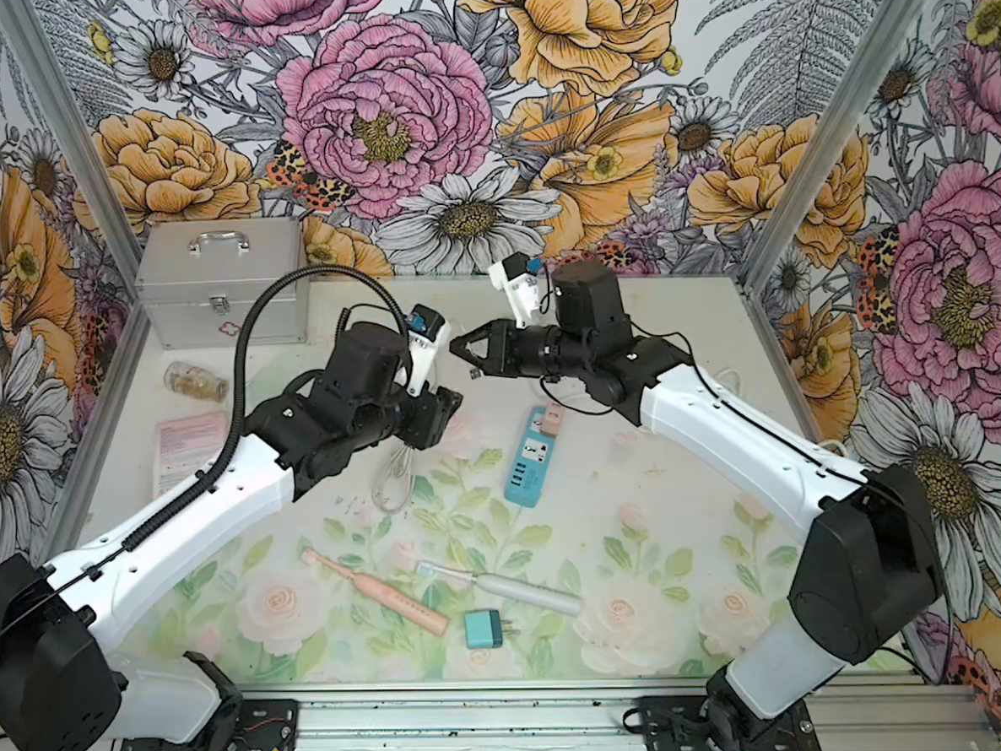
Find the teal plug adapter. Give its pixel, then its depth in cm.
(484, 628), 81.3 cm
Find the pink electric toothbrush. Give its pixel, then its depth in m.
(420, 613), 0.826 m
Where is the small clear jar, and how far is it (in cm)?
(180, 377), 104.6 cm
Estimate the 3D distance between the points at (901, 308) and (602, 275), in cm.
55.5
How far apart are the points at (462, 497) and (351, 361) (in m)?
0.451
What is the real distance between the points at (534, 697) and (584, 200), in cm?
78.5
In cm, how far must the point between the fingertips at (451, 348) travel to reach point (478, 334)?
5.1
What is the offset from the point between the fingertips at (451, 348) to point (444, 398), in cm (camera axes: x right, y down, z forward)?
-1.3, 5.4, -11.1
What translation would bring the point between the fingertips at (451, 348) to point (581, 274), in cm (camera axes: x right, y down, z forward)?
12.6, -7.8, -15.3
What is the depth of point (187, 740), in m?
0.629
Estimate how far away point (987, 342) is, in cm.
76.1
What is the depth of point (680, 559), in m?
0.897
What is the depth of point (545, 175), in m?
1.097
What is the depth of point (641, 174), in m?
1.091
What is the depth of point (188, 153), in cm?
105.9
